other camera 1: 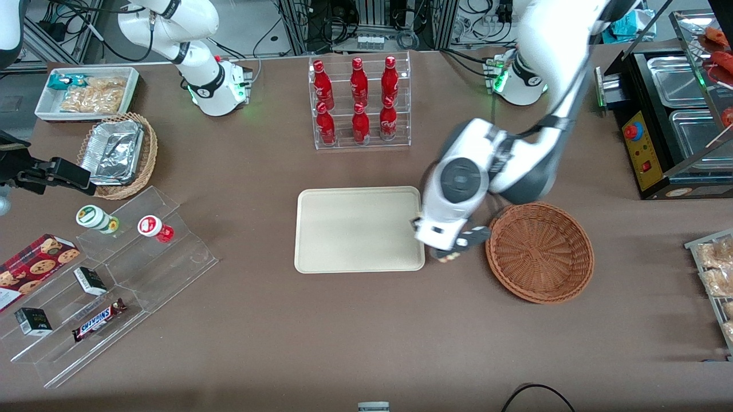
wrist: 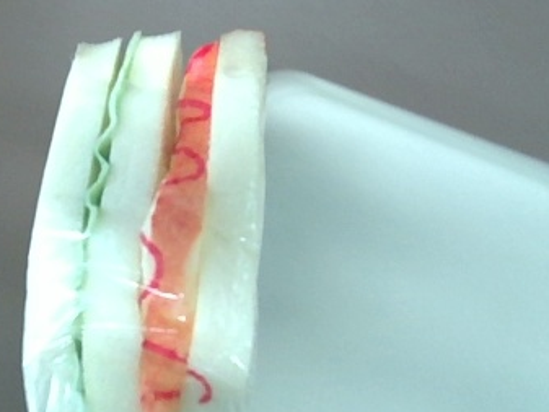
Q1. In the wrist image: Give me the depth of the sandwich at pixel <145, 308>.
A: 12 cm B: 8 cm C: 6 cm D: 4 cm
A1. A

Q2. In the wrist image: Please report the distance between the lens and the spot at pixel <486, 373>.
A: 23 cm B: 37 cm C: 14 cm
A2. B

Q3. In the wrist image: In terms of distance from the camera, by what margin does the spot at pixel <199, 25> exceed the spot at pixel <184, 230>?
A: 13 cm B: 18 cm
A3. B

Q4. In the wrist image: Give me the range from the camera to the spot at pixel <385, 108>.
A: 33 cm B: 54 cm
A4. A

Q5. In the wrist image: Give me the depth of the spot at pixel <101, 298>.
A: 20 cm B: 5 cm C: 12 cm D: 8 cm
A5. C

